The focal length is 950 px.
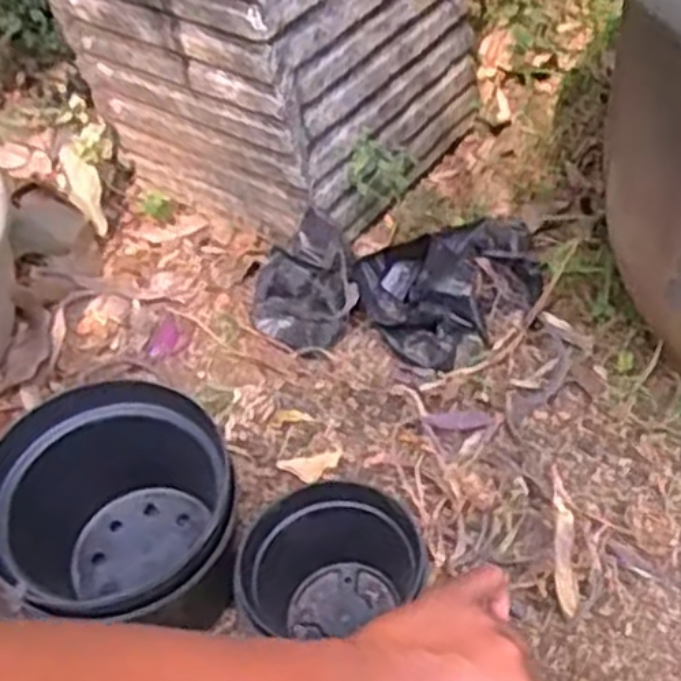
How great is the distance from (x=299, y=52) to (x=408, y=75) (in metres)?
0.185

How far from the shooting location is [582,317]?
0.964 meters

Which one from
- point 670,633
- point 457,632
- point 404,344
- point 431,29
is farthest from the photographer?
point 431,29

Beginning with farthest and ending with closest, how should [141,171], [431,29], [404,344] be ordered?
1. [141,171]
2. [431,29]
3. [404,344]

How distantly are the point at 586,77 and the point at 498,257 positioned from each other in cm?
36.3

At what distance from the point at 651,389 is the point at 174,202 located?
582mm

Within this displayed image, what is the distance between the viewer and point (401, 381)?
898 mm

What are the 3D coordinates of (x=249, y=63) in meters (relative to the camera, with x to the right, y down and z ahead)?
(-0.080, -0.248, 0.879)

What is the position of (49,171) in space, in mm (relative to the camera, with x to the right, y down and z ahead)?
(-349, -204, 1207)

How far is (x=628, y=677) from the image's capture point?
61.7 cm

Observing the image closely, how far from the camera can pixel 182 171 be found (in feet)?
3.599

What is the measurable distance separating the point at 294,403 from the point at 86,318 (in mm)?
236

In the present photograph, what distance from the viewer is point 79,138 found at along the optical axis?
3.754ft

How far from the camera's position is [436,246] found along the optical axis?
89.7 cm

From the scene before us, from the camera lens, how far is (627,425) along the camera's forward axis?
0.857m

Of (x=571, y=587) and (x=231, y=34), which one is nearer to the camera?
(x=571, y=587)

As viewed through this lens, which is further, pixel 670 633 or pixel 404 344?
pixel 404 344

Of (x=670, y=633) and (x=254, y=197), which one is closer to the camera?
(x=670, y=633)

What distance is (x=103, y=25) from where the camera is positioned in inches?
39.16

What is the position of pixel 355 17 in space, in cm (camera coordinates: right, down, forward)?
(1.6, -30.7, 92.2)

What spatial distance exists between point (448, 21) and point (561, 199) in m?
0.234

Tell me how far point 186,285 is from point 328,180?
0.624 feet

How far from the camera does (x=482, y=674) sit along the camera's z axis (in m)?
0.455
